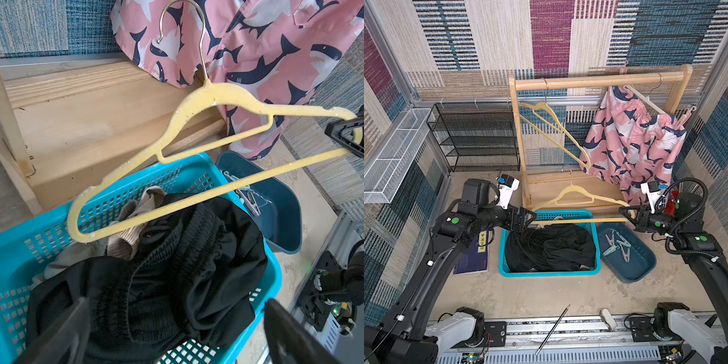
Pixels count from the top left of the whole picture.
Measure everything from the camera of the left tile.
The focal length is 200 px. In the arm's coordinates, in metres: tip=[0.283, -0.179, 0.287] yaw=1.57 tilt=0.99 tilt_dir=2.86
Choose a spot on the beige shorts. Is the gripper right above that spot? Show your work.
Beige shorts: pixel (124, 243)
Going straight down, the gripper lands at: (129, 288)
Offset right in the picture ≈ -0.001 m
Offset up in the picture ≈ 0.050 m
Picture right, in the arm's axes = (cos(yaw), sin(yaw)) = (cos(1.57), sin(1.57)) = (0.001, 1.000)
Picture up, in the arm's axes = (-sin(yaw), cos(yaw)) = (-1.000, 0.001)
Move = offset right × picture right + offset up × picture up = -0.001 × (0.001, 1.000) + 0.050 × (-1.000, 0.001) = (-0.050, -0.001) m
Target = tip + move = (0.283, -0.179) + (-0.050, -0.001) = (0.233, -0.180) m
Distance to move = √((-0.050)² + (-0.001)²) = 0.050 m
Lined up (within 0.02 m)? 0.050 ≥ 0.02, so no
